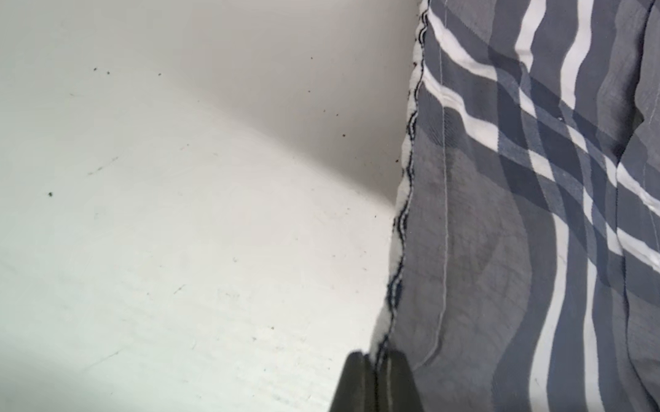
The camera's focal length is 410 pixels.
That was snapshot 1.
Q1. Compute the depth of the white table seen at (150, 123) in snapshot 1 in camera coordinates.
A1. Approximately 220 millimeters.

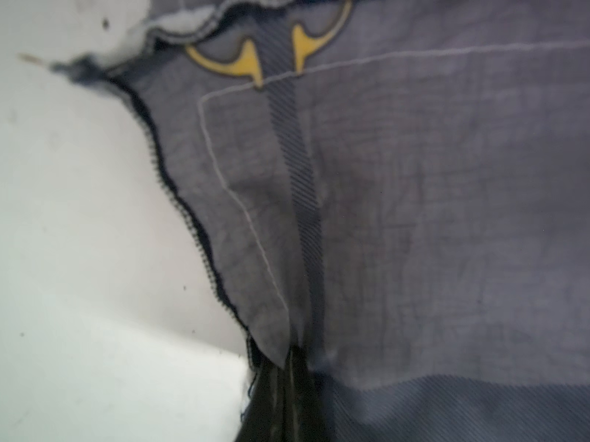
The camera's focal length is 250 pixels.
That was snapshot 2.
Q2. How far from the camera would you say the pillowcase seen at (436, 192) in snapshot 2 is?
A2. Approximately 68 millimeters.

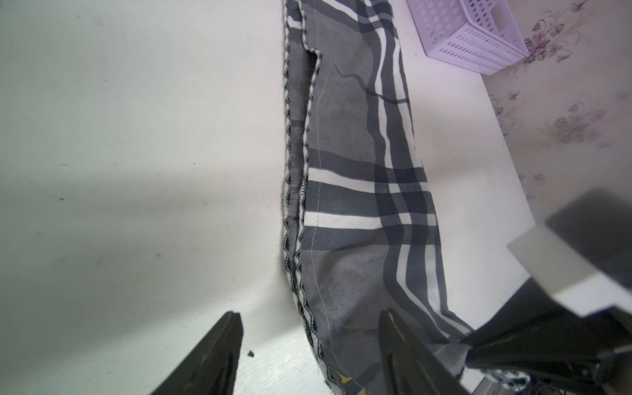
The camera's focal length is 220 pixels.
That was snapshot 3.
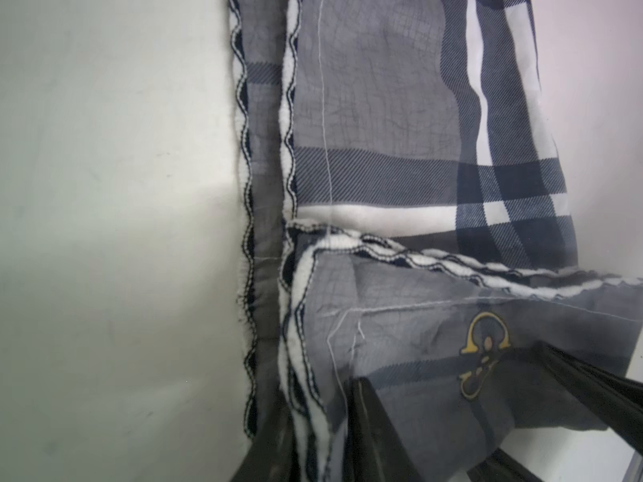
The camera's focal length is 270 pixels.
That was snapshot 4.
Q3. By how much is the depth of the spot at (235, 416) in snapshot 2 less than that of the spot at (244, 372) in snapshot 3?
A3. 55 millimeters.

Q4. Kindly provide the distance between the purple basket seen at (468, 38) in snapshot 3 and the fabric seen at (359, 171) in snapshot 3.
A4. Approximately 367 millimeters.

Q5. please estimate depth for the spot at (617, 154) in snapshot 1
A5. Approximately 241 millimeters.

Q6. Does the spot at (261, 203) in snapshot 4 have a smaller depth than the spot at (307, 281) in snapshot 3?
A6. Yes.

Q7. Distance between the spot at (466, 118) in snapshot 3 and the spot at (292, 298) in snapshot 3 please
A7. Approximately 495 millimeters.

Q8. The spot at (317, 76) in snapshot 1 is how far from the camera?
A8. Approximately 230 millimeters.

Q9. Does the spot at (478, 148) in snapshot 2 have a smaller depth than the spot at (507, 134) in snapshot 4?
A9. Yes.

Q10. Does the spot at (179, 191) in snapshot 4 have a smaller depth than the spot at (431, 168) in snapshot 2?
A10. No.

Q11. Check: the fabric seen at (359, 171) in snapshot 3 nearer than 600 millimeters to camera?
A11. Yes.

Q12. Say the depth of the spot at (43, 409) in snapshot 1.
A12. Approximately 225 millimeters.

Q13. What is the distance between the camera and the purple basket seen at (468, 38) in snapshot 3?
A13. Approximately 407 millimeters.

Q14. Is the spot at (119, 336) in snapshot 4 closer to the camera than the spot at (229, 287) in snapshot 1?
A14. Yes.

